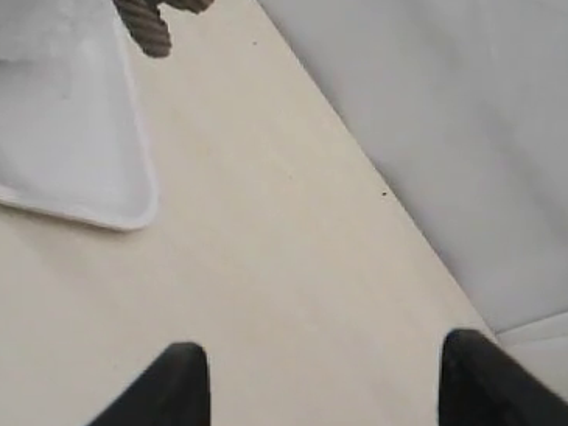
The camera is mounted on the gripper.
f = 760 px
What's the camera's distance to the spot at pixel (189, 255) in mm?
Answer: 425
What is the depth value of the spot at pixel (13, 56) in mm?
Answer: 342
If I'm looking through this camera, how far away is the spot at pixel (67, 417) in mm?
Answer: 309
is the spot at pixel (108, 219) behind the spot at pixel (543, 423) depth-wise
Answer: yes
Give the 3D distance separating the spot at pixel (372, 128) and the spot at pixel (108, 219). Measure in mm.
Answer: 405
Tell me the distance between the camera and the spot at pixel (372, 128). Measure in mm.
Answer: 730
